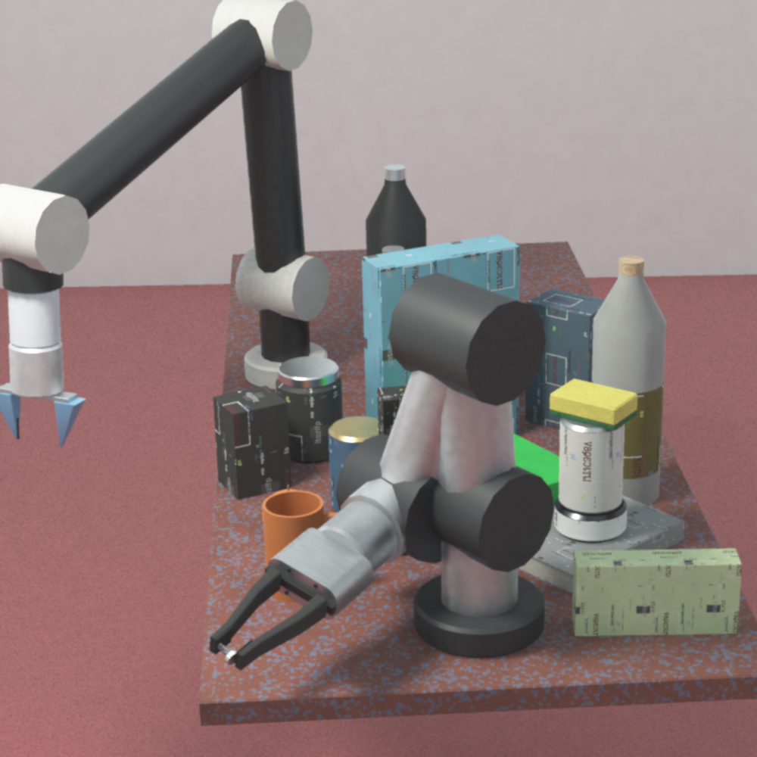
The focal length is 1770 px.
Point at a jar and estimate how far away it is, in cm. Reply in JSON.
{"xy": [310, 405], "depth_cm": 231.3}
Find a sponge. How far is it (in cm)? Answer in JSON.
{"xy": [593, 404], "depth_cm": 201.4}
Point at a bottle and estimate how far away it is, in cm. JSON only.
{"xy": [633, 370], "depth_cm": 213.8}
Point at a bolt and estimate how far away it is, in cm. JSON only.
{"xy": [229, 655], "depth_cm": 171.0}
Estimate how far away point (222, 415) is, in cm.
224.1
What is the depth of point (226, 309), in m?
4.875
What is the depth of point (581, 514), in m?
2.062
